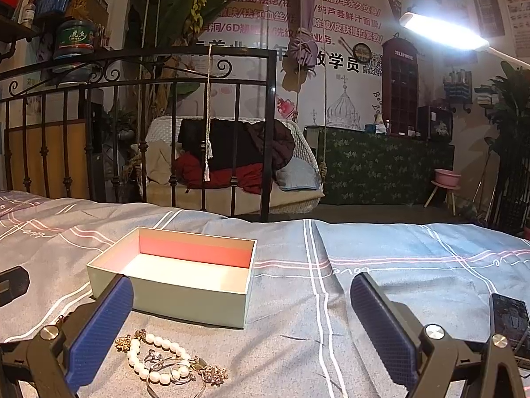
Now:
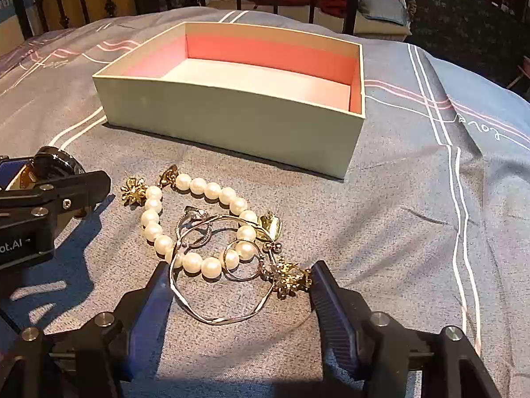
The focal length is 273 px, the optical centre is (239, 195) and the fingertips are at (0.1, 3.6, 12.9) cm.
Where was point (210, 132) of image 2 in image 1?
[162, 308]
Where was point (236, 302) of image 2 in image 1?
[181, 393]
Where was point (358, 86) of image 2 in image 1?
[250, 272]
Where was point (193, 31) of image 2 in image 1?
[144, 234]
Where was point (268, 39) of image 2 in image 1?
[193, 242]
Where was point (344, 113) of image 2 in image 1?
[236, 293]
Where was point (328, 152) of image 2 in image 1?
[230, 315]
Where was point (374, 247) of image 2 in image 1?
[259, 356]
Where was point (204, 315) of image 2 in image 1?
out of view
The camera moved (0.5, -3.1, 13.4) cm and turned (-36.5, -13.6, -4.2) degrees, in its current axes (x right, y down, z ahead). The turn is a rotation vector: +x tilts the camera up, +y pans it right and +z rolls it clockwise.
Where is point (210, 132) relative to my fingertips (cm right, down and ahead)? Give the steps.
Match in image 1: (162, 308)
Lens distortion: too large to triangulate
Depth ~ 17.8 cm
Right of the camera = (x - centre x) * depth / focal length = (210 - 239) * 17.8 / 273 = -1.9 cm
Down from the camera = (y - centre y) * depth / focal length = (132 - 195) * 17.8 / 273 = -4.1 cm
From the fingertips = (right, down, depth) - fingertips = (-1.9, -4.1, 17.8) - (0.1, 3.6, 12.9) = (-2.0, -7.7, 4.9) cm
Between the fingers? no
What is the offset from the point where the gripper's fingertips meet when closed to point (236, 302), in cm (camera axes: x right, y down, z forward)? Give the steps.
Match in image 1: (181, 393)
Lens distortion: too large to triangulate
Depth ~ 11.4 cm
Right of the camera ~ -0.1 cm
Down from the camera ~ 4.7 cm
From the fingertips = (right, down, depth) - fingertips = (-0.1, 4.7, 11.4) - (0.1, 3.6, 12.9) = (-0.2, 1.1, -1.5) cm
Between the fingers? yes
